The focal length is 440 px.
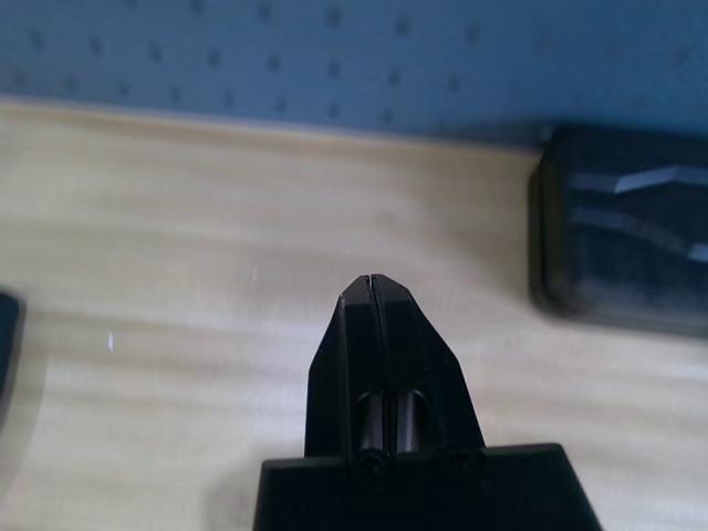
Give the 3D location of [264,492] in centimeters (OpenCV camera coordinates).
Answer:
(-1.2, 3.3, 6.2)

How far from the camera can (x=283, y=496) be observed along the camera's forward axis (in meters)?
0.061

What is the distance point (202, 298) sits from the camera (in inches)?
7.83

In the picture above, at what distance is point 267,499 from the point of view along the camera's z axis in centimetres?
6.1

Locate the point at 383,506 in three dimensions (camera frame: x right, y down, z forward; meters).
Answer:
(0.005, 0.033, 0.058)

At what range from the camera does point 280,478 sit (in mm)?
63

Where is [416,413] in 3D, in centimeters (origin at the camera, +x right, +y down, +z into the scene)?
(1.3, 2.8, 8.3)

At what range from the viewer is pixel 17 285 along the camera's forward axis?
197 mm

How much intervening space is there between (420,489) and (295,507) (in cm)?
1.7

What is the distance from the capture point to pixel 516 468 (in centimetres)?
6.2

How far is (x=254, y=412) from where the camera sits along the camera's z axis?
0.181m

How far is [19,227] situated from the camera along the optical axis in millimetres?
208

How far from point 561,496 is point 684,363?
0.589 feet

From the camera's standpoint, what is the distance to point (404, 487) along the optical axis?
0.060m
